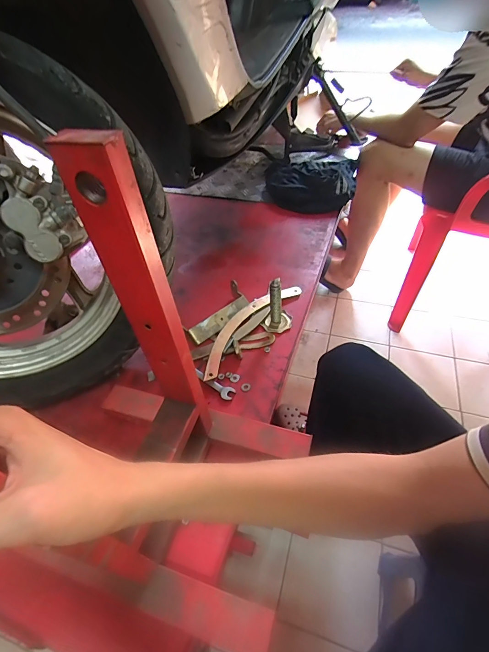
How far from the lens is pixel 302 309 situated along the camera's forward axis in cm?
62.8

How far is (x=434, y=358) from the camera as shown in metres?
1.122

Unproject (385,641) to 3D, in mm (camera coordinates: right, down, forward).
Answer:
(142, 317, 339)

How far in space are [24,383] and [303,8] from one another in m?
0.888

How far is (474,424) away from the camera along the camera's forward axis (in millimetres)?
964

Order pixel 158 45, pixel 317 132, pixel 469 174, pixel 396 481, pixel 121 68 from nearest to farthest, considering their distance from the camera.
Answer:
pixel 396 481 → pixel 158 45 → pixel 121 68 → pixel 469 174 → pixel 317 132

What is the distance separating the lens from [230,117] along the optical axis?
20.61 inches

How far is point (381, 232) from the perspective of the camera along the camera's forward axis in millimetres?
1502

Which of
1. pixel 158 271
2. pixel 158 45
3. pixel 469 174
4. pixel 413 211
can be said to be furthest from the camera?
pixel 413 211

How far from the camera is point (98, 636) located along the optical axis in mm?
317

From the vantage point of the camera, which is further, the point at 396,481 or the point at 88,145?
the point at 396,481

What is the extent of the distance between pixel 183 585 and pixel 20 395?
350mm

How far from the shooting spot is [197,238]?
81.1cm

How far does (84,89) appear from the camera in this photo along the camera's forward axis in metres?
0.372

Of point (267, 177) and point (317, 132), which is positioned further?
point (317, 132)

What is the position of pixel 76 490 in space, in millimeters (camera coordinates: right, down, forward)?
(-81, 79, 163)

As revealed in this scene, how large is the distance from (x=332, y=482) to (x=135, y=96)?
52.8cm

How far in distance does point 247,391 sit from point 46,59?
463 millimetres

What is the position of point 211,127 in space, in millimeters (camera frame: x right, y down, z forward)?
(-51, -302, 513)

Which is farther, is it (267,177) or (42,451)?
(267,177)

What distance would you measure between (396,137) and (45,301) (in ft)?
3.087

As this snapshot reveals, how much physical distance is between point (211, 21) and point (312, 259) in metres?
0.443

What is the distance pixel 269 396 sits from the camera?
0.496m
